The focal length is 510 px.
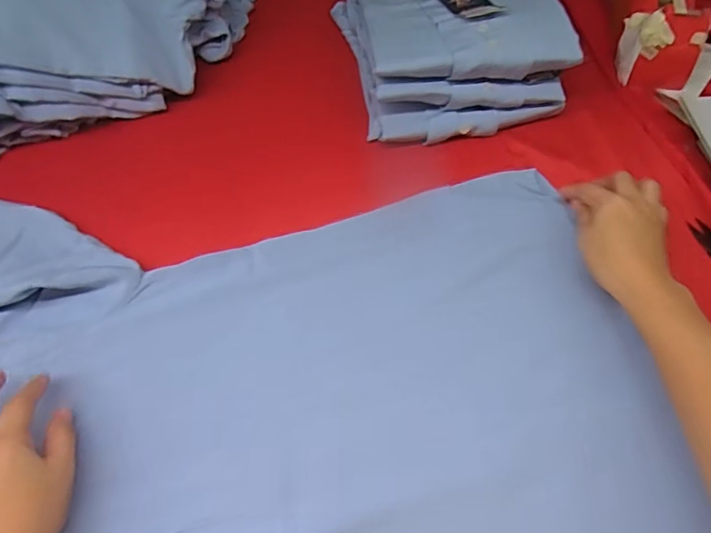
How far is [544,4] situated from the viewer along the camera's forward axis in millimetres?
521

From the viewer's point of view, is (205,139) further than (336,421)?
Yes

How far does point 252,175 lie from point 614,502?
0.476 m

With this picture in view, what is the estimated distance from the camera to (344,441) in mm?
417

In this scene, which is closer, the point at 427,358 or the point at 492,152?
the point at 427,358

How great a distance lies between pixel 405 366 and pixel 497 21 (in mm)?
359

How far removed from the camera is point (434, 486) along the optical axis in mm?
407

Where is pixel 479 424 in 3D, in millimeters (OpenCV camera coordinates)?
(105, 133, 424)

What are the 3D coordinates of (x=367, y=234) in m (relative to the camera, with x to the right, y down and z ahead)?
(0.012, -0.032, 0.494)

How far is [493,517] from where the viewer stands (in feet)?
1.298

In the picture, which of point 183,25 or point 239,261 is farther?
point 183,25

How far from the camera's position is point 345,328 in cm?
45.7

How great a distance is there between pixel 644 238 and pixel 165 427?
0.414 meters

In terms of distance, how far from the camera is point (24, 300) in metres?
0.481

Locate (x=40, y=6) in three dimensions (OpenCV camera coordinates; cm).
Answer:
(-30.0, -24.9, 49.4)

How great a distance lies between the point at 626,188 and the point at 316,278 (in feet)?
0.965

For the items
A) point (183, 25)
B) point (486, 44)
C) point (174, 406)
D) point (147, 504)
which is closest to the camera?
point (147, 504)

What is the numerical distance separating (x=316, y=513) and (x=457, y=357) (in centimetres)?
17.0

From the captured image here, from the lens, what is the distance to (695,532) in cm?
33.6

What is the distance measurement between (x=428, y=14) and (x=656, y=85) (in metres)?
0.290

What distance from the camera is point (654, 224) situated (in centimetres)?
41.0

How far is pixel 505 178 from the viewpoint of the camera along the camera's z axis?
517 mm

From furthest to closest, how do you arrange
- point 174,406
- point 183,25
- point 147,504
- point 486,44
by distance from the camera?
1. point 183,25
2. point 486,44
3. point 174,406
4. point 147,504
